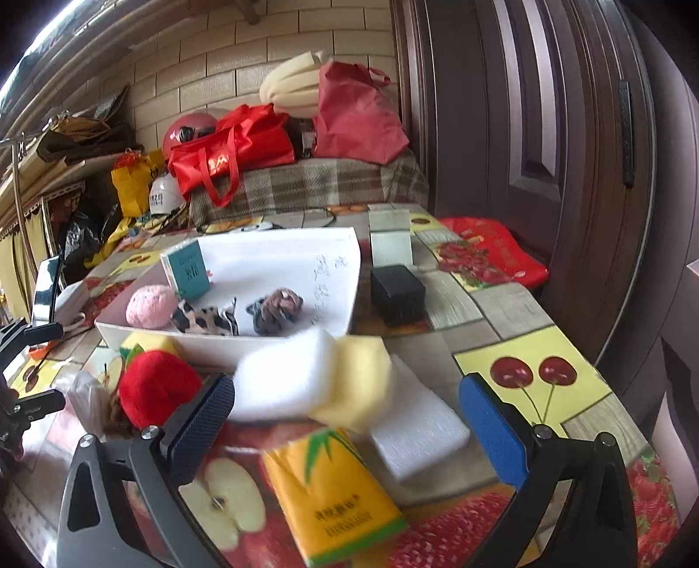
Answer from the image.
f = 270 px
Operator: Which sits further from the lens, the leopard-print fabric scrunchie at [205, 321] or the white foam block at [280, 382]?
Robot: the leopard-print fabric scrunchie
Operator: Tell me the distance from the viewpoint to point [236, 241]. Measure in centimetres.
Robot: 41.2 centimetres
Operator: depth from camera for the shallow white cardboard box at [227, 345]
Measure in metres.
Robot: 0.196 metres
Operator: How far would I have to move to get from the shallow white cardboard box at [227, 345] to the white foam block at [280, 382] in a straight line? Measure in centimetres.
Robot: 7.4 centimetres
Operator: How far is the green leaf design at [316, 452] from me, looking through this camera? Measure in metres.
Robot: 0.124 metres
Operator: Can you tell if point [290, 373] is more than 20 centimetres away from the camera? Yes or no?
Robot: no
